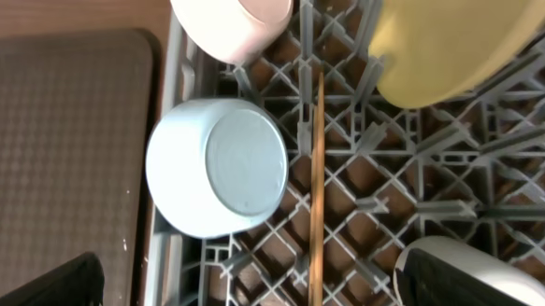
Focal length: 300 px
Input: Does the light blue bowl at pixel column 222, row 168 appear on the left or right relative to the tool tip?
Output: Left
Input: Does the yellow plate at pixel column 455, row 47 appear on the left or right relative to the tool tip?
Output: Right
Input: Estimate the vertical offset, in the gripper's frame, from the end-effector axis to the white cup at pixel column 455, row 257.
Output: Down by 7.0 cm
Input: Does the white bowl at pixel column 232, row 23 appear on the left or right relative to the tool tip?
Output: Left
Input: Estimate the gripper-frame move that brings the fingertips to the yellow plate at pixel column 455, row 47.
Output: Right by 13.4 cm, up by 6.1 cm, forward by 13.8 cm
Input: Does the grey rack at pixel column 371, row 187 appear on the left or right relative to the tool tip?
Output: Right
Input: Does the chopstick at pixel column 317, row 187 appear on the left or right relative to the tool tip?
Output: Right
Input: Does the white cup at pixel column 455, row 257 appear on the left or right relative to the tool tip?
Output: Right
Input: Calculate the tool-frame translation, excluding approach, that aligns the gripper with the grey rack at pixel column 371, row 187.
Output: Right by 11.9 cm, down by 6.9 cm
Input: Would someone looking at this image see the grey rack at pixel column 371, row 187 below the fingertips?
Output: No
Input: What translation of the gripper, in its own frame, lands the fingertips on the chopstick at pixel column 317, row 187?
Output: Right by 6.3 cm, down by 6.2 cm, forward by 17.3 cm
